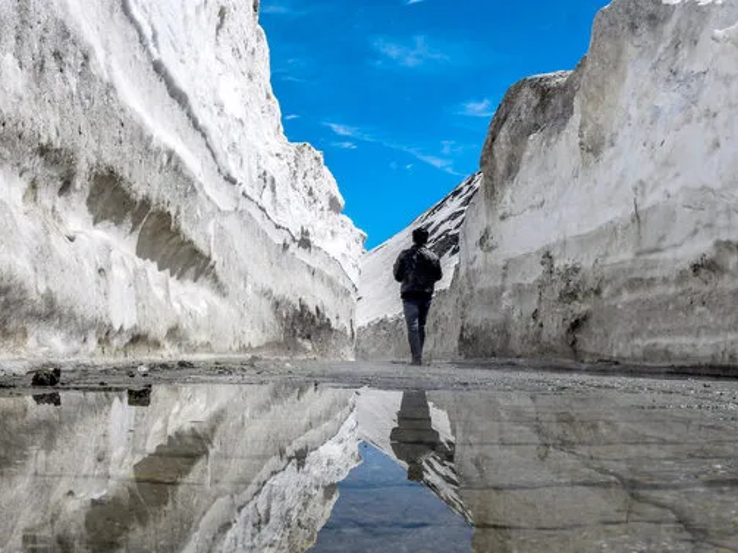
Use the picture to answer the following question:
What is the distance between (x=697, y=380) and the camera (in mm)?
5531

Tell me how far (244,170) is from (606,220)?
204 inches

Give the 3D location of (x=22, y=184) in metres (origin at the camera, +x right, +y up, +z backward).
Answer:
(-2.06, 0.55, -4.37)

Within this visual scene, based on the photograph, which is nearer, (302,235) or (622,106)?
(622,106)

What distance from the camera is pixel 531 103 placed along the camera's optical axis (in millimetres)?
13744

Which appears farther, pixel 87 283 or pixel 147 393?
pixel 87 283

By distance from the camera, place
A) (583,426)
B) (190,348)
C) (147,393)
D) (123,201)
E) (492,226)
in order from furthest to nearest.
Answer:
(492,226) → (190,348) → (123,201) → (147,393) → (583,426)

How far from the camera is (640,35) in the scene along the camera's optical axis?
30.8ft

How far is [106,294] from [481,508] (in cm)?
460

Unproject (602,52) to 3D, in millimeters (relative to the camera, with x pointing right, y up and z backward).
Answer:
(3383, 3255, -10236)

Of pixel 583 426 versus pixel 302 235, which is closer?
pixel 583 426

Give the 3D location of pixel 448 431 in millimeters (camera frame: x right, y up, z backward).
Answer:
(241, -473, -2170)

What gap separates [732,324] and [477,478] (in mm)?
6242

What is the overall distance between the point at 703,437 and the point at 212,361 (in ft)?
20.8

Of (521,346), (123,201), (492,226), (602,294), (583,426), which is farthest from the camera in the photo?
(492,226)

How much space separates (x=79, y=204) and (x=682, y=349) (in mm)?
5999

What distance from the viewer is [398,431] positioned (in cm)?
219

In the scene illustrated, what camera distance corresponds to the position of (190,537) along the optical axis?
3.43 feet

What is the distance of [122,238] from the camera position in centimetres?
612

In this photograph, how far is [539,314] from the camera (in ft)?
39.4

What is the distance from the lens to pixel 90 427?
195 cm

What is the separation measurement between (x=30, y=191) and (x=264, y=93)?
30.0 feet

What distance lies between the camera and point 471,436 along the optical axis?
2.07 meters
